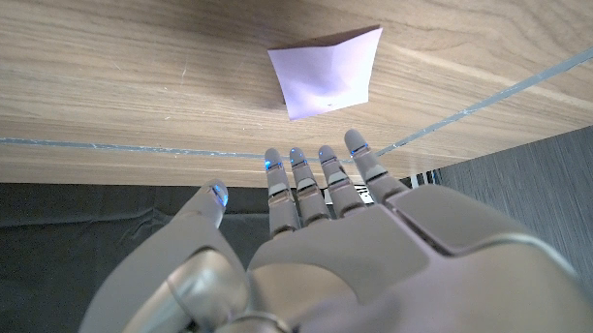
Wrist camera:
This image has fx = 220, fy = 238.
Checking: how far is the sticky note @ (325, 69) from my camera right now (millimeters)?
165 millimeters
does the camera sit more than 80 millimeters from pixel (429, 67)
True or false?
true
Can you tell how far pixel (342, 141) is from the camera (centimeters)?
31 centimeters
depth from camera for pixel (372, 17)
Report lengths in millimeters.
131 millimeters
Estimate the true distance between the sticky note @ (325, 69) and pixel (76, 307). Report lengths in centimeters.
61 centimeters
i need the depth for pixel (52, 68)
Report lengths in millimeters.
149 millimeters
